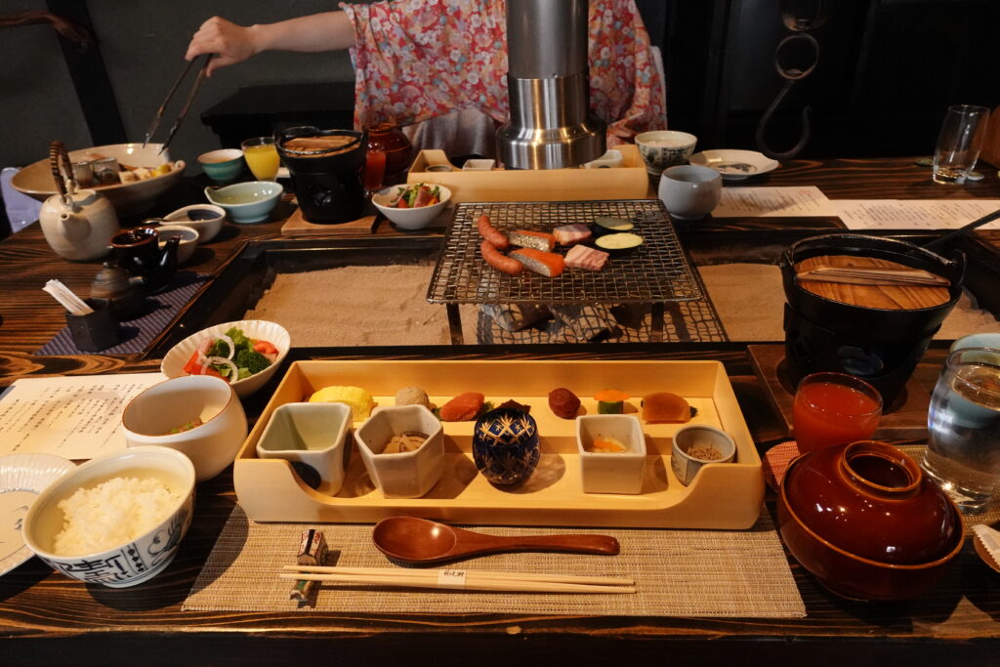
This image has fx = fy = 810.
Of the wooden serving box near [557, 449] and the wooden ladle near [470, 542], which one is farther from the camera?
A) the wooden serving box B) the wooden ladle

A

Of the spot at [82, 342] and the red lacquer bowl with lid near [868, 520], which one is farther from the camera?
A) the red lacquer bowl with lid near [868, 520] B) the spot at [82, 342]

B

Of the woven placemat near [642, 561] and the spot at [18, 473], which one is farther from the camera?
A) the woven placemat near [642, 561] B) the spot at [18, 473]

B

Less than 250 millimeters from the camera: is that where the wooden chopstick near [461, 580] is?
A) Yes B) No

B

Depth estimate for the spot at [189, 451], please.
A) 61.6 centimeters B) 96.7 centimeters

A

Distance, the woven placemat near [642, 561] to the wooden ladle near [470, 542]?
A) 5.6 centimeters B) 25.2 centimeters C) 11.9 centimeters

C

